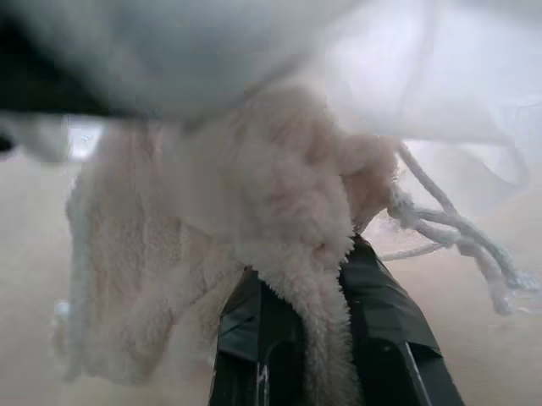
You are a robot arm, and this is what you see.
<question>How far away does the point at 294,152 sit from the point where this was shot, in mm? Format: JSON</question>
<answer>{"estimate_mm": 68}</answer>
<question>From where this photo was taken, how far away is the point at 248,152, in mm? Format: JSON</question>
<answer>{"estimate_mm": 69}</answer>
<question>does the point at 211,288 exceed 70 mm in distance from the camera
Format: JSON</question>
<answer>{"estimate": true}</answer>
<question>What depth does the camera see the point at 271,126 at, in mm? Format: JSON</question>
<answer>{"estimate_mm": 69}</answer>
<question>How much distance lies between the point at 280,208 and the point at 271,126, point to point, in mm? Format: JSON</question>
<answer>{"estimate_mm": 18}</answer>
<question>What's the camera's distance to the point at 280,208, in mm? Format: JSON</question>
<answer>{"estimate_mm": 64}</answer>
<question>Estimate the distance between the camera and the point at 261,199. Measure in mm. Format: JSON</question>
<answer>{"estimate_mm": 66}</answer>
